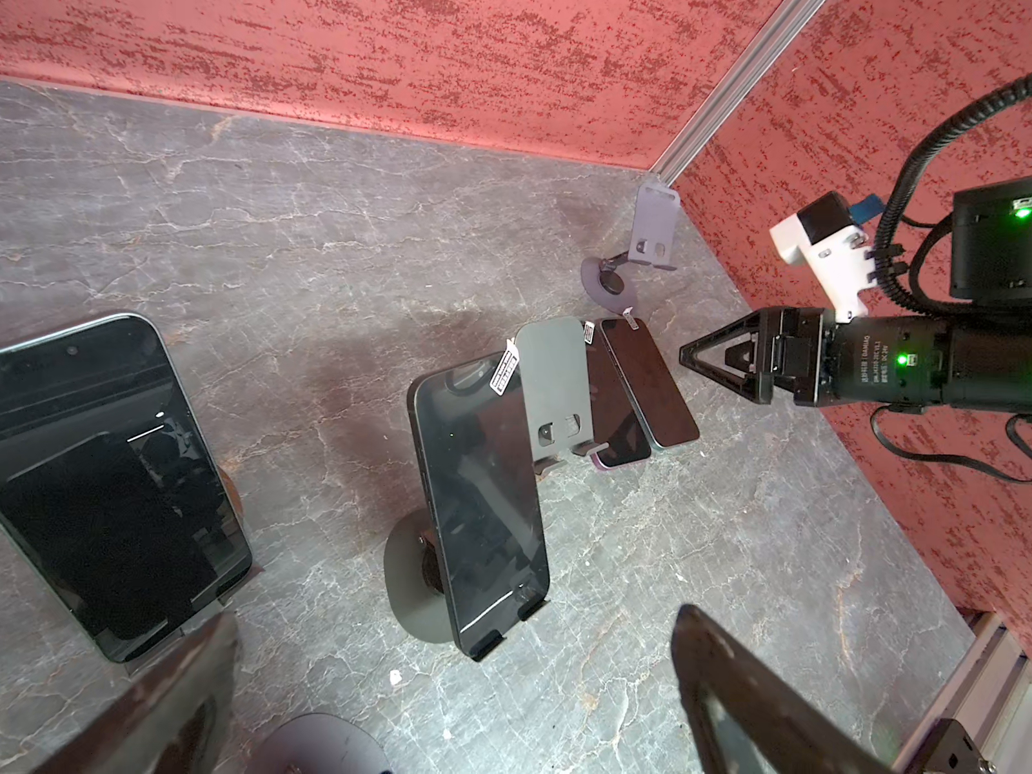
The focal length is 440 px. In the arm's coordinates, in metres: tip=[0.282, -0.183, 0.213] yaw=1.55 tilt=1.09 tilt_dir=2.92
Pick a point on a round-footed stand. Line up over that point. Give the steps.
Round-footed stand: pixel (409, 588)
Where the gripper would land: (325, 672)
Error right in the picture ≈ 0.048 m
Error up in the picture ≈ 0.045 m
Picture right, in the arm's axes = (cos(yaw), sin(yaw)) = (cos(1.55), sin(1.55)) = (0.021, 1.000)
Picture up, in the arm's axes = (-sin(yaw), cos(yaw)) = (-1.000, 0.021)
Move = error right × picture right + error up × picture up = 0.048 × (0.021, 1.000) + 0.045 × (-1.000, 0.021) = (-0.044, 0.049) m
Goal = tip + move = (0.282, -0.183) + (-0.044, 0.049) = (0.238, -0.134) m
Length of the move = √((-0.044)² + 0.049²) = 0.066 m
Lined up before the move (within 0.02 m)? 0.066 ≥ 0.02, so no
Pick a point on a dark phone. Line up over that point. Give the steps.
Dark phone: pixel (77, 481)
Where the gripper would land: (325, 672)
Error right in the picture ≈ -0.116 m
Error up in the picture ≈ 0.056 m
Picture right, in the arm's axes = (cos(yaw), sin(yaw)) = (cos(1.55), sin(1.55)) = (0.021, 1.000)
Picture up, in the arm's axes = (-sin(yaw), cos(yaw)) = (-1.000, 0.021)
Move = error right × picture right + error up × picture up = -0.116 × (0.021, 1.000) + 0.056 × (-1.000, 0.021) = (-0.058, -0.115) m
Goal = tip + move = (0.282, -0.183) + (-0.058, -0.115) = (0.224, -0.298) m
Length of the move = √((-0.058)² + (-0.115)²) = 0.129 m
Lined up before the move (within 0.02 m)? 0.129 ≥ 0.02, so no
